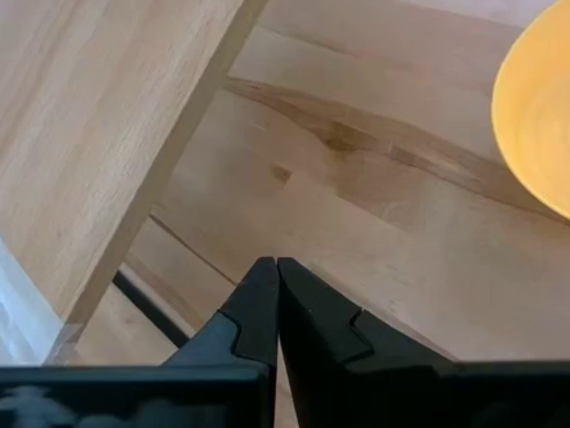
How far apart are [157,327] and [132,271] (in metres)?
0.053

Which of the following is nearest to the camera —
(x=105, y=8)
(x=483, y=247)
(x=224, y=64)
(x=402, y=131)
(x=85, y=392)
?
(x=85, y=392)

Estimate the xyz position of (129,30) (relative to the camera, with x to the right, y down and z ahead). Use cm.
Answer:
(-6.5, -7.7, 16.8)

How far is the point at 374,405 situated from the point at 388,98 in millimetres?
244

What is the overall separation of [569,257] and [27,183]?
0.257 metres

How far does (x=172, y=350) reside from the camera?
0.302 m

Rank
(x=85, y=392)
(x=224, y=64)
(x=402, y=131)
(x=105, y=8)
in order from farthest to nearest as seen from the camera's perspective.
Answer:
(x=402, y=131) > (x=105, y=8) > (x=224, y=64) > (x=85, y=392)

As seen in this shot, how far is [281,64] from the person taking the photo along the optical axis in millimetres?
312

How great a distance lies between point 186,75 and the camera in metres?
0.149

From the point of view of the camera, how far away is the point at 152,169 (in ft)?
0.485

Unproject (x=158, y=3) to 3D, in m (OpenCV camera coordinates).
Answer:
(-0.051, -0.085, 0.164)

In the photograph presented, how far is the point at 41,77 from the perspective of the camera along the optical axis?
191mm

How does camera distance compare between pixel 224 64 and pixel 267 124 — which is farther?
pixel 267 124

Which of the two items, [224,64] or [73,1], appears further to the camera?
[73,1]

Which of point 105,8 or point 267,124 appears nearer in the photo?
point 105,8

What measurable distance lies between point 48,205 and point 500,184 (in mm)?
224

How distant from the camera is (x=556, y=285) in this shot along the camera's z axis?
0.213 meters

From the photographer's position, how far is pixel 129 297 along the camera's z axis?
1.087 feet

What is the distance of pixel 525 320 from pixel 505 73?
0.118m

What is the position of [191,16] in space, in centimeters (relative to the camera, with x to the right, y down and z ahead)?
(-3.5, -7.4, 15.4)

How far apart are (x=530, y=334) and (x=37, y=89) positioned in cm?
26.6

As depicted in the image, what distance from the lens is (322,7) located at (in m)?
0.308

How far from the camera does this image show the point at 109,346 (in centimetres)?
32.9
